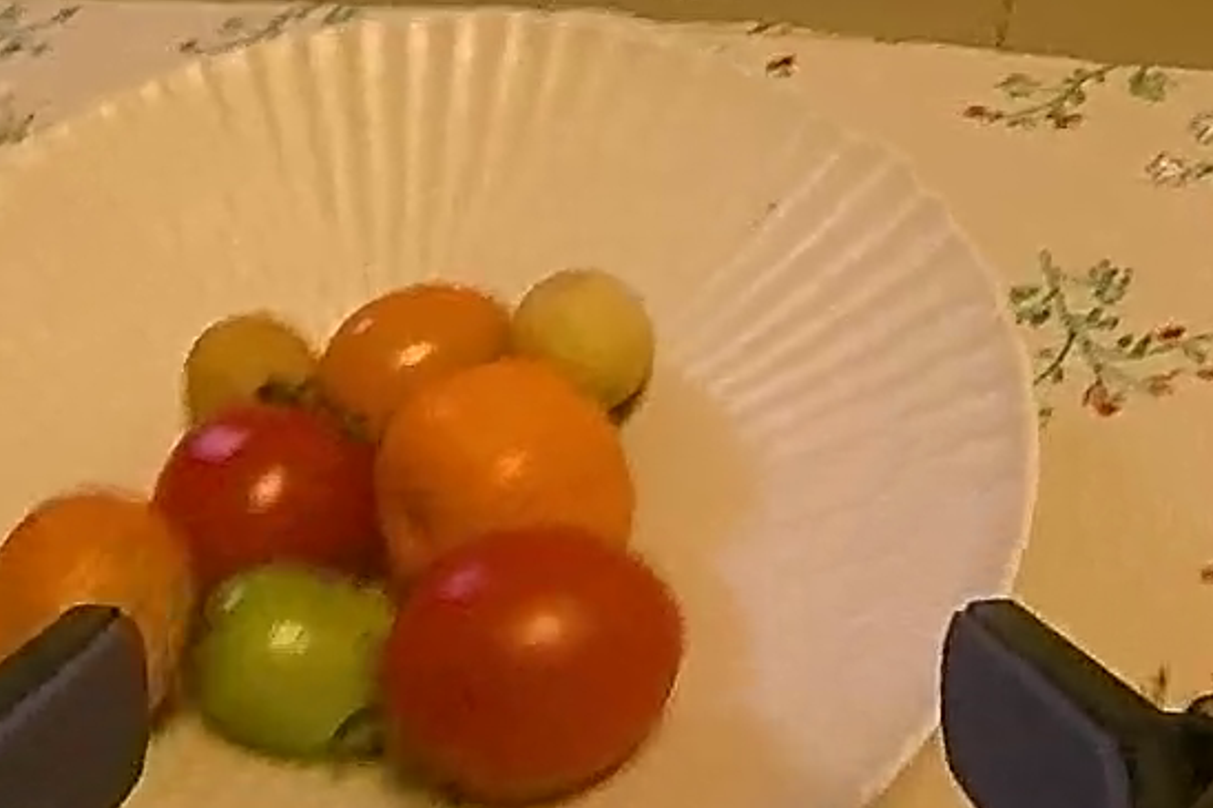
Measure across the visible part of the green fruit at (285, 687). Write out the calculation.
Physical size ≈ 2.9 cm
Endpoints: (280, 760), (296, 566)
Apparent size = √((296 − 280)² + (760 − 566)²) = 195 px
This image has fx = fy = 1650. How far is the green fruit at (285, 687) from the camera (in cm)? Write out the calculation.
Depth = focal length × physical size / apparent size = 1650 × 2.9 / 195 = 24.5 cm
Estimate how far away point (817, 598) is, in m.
0.235
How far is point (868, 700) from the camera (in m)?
0.209
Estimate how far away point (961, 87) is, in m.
0.355
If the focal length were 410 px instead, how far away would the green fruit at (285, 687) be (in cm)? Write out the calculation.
Depth = focal length × physical size / apparent size = 410 × 2.9 / 195 = 6.1 cm
